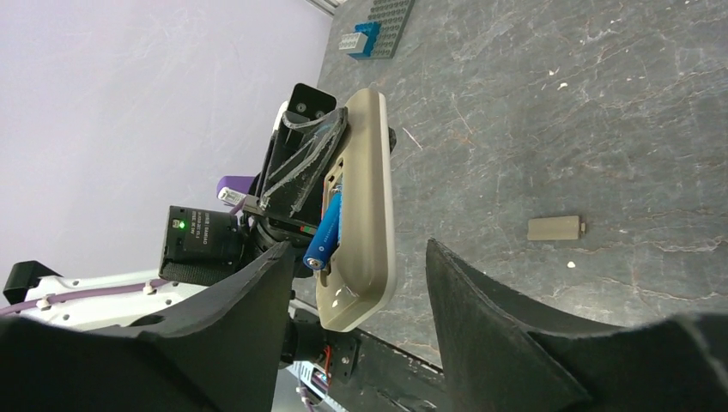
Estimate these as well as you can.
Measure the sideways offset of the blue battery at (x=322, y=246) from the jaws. 1.7 cm left
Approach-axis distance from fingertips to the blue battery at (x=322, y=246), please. About 1.1 cm
